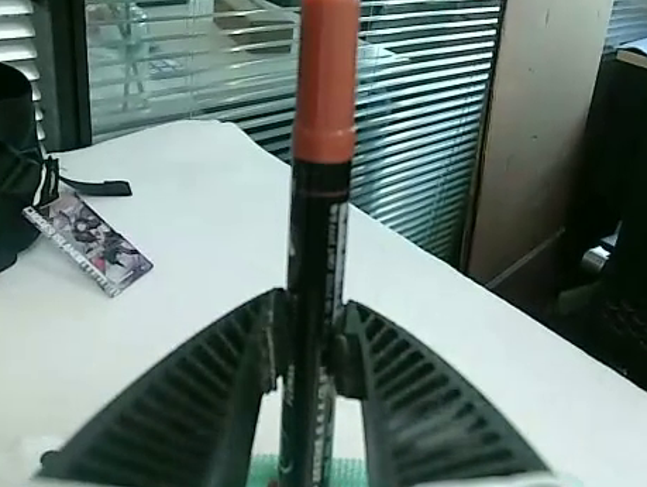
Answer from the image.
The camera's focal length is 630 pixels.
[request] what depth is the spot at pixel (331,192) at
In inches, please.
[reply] 4.9 in
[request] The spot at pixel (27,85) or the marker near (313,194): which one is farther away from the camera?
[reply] the spot at pixel (27,85)
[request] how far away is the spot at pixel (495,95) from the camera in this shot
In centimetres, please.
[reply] 117.8 cm
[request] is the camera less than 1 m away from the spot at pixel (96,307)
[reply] yes
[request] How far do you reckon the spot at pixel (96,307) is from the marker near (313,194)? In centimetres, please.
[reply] 41.9 cm
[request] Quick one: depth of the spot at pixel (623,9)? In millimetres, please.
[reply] 1508 mm
